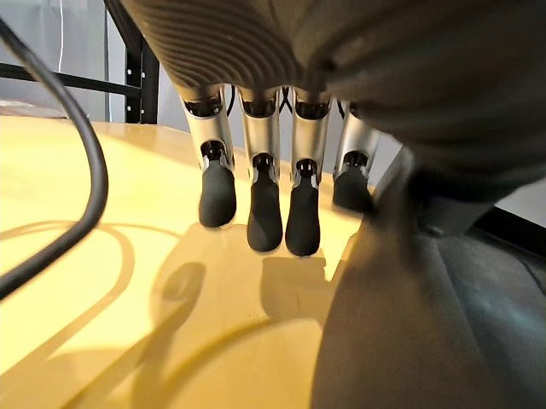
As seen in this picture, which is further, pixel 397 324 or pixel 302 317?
pixel 302 317

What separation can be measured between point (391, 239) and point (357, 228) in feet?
0.475

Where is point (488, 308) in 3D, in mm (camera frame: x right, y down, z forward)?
(78, 36, 96)

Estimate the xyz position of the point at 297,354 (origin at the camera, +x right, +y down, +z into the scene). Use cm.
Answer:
(0.6, 5.2, 9.3)

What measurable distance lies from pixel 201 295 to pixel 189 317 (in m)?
0.013

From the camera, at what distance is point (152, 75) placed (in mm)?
576

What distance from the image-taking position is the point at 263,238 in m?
0.110

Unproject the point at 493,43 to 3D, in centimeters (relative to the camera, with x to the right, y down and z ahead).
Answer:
(3.5, -2.8, 4.1)

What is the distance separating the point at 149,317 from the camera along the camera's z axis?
0.094 meters

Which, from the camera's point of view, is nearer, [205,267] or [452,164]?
[452,164]

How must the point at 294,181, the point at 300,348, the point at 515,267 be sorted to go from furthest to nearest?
the point at 515,267, the point at 294,181, the point at 300,348

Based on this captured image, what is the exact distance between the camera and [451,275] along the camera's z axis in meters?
0.105

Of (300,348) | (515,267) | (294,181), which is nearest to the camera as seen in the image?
(300,348)

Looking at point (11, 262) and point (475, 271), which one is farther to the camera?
point (475, 271)

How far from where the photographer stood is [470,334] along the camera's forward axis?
61mm

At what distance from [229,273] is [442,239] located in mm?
94

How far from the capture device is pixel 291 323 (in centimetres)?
10.6

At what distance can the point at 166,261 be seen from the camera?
5.02 inches

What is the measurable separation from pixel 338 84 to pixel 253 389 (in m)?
0.091

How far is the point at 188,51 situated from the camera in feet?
0.206

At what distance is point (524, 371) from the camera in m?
0.070

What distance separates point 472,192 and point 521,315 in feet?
0.249

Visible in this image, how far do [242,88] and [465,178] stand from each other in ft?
0.237
